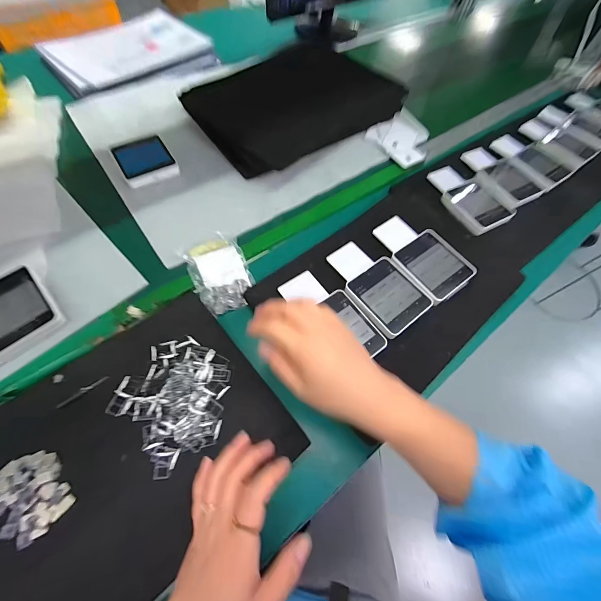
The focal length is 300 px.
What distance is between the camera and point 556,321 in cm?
144.1

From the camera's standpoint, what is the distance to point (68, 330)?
361 mm

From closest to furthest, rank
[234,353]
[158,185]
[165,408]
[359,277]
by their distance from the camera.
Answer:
[165,408] < [234,353] < [359,277] < [158,185]

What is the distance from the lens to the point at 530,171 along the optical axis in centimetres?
53.0

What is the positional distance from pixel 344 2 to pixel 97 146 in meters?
0.777

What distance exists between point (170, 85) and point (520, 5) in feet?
5.216

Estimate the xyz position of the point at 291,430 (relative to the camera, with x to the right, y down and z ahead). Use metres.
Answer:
(-0.009, 0.148, 0.348)

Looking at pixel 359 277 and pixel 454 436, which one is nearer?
pixel 454 436

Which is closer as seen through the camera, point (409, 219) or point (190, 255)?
point (190, 255)

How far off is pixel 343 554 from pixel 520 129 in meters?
0.848

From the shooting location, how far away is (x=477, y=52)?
54.01 inches

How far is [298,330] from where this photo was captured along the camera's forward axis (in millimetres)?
277

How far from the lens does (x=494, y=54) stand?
4.392 ft

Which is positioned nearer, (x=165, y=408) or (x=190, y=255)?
(x=165, y=408)

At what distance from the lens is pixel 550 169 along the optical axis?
1.753 feet

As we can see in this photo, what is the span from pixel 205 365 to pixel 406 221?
369mm

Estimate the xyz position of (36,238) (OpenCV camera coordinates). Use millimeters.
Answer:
(-350, -85, 399)

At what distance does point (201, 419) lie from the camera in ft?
1.101

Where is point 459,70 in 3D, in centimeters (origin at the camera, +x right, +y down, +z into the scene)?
(83.0, -119.5, 146.4)

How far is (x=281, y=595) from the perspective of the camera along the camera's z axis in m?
0.234

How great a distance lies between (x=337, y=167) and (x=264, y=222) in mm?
172

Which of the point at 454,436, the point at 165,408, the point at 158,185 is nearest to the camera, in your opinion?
the point at 454,436

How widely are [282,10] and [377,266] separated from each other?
0.706 meters
